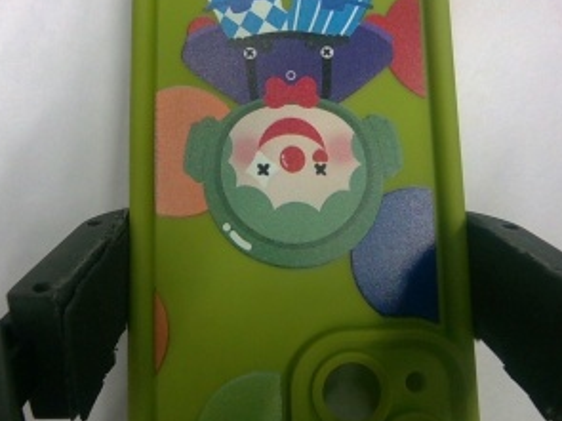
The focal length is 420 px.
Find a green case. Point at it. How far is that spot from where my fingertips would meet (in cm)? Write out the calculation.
Where the fingertips would meet: pixel (294, 235), depth ≈ 11.4 cm
Green case: pixel (301, 330), depth ≈ 8.0 cm
Ahead = object depth - fingertip depth = 8.0 - 11.4 = -3.4 cm
Right of the fingertips ≈ -0.1 cm
Down from the fingertips ≈ 1.6 cm
Straight-line distance = √(ahead² + right² + down²) = √((-3.4)² + (-0.1)² + 1.6²) = 3.8 cm
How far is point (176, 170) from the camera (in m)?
0.084
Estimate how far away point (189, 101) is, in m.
0.085
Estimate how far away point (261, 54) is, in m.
0.087
